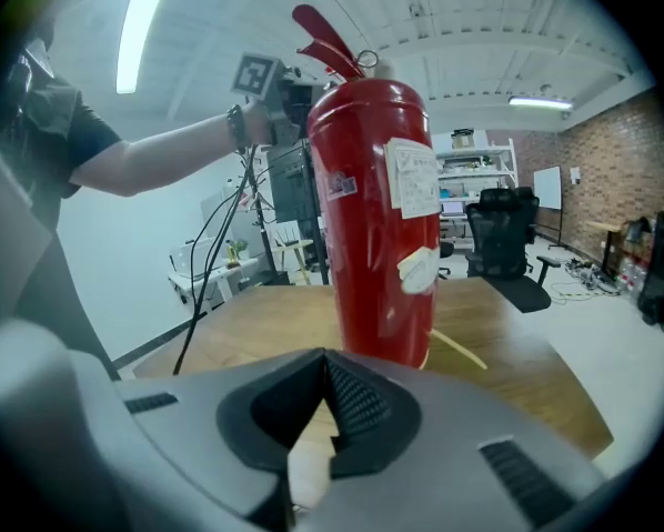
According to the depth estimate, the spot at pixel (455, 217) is 230 centimeters from the camera.
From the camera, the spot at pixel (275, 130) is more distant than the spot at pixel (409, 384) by 15 centimeters.
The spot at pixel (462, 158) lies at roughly 234 centimeters from the camera.
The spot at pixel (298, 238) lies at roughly 236 centimeters from the camera.
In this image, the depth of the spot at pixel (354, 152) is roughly 11 centimeters.
